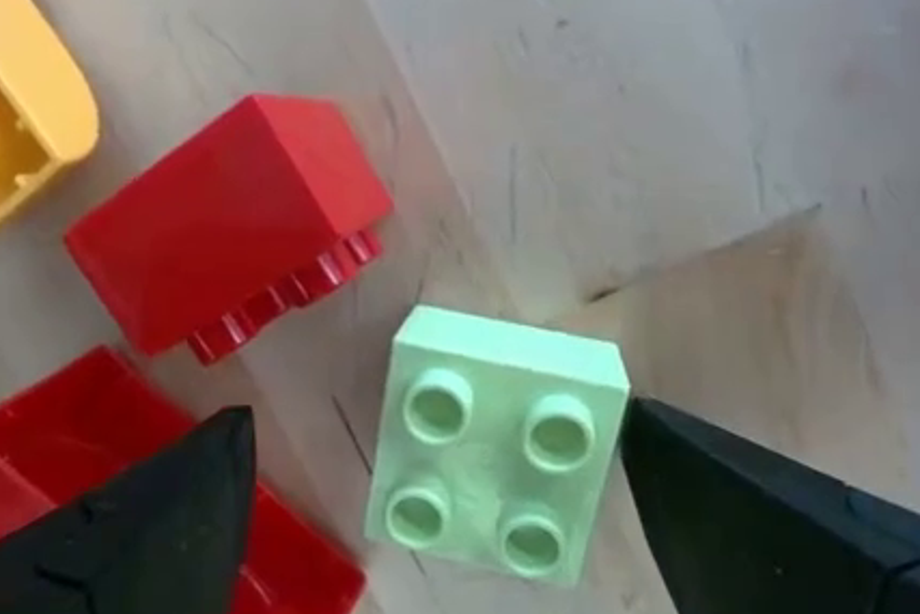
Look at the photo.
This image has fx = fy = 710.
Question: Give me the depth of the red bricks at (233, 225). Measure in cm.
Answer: Looks like 8.2 centimetres.

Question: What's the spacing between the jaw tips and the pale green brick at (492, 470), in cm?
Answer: roughly 1.4 centimetres

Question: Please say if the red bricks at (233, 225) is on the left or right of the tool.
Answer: Easy: left.

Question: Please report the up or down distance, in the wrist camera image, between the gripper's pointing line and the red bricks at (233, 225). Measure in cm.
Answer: Offset is 3.8 centimetres up.

